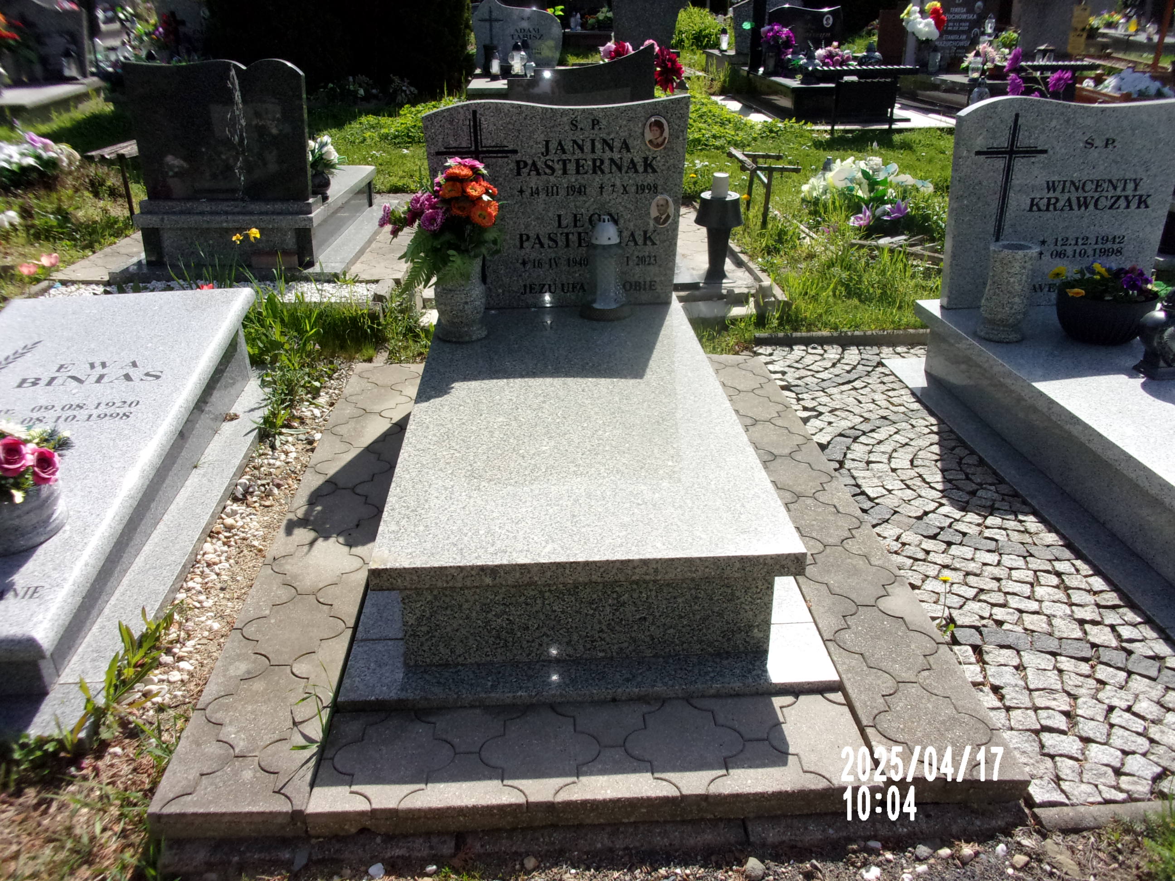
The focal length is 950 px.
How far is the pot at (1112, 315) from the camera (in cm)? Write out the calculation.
Edge pixels: (1056, 298), (1156, 307)
Real size ~ 32.2 cm
Size in pixels = sqrt((1156 - 1056)**2 + (307 - 298)**2) = 100 px
Distance from the camera = focal length * real size / size in pixels = 950 * 32.2 / 100 = 305.9 cm
